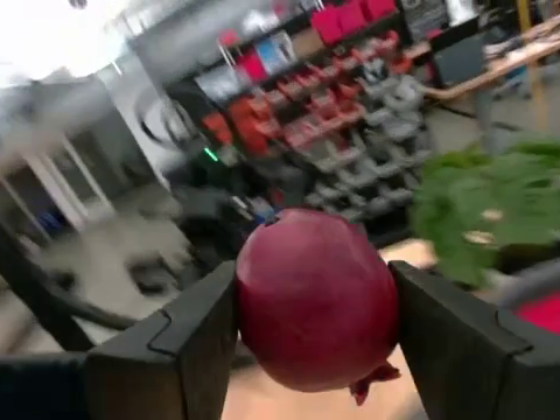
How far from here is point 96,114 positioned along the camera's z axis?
15.408ft

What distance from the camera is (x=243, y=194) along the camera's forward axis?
0.47 m

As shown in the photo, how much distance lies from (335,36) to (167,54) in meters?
2.99

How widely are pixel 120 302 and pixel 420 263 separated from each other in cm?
288.7

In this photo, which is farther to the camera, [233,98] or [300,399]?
[233,98]

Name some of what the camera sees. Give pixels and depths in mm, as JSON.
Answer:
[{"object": "dark red round fruit", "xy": [317, 296], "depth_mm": 86}]

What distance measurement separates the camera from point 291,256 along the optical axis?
90mm

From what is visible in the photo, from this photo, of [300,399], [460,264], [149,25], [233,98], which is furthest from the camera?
[149,25]

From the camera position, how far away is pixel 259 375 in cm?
57.0

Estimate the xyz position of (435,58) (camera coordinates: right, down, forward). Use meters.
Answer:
(0.775, -0.752, 1.868)

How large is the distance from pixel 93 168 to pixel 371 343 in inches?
210.74

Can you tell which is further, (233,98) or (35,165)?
(35,165)

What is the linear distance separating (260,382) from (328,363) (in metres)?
0.52

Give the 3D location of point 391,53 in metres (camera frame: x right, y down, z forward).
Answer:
(0.582, -0.819, 1.960)

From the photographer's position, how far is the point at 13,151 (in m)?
4.45

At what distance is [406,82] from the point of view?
1.98 metres

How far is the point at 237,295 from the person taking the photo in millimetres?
94

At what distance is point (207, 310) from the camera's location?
7.2cm
